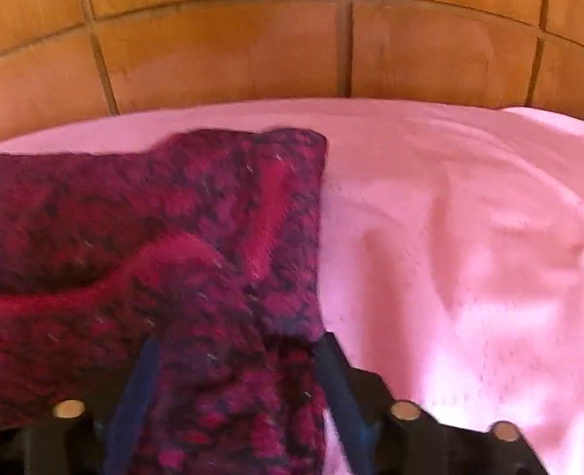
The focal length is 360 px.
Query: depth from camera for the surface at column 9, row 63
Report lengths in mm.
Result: roughly 435 millimetres
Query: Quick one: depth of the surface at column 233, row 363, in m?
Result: roughly 0.149 metres
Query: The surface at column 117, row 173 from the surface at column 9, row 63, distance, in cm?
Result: roughly 49.1 centimetres
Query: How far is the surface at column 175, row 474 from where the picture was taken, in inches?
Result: roughly 4.4 inches
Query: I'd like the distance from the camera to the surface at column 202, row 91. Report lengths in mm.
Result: roughly 546 millimetres
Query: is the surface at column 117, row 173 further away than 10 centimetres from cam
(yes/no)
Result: yes
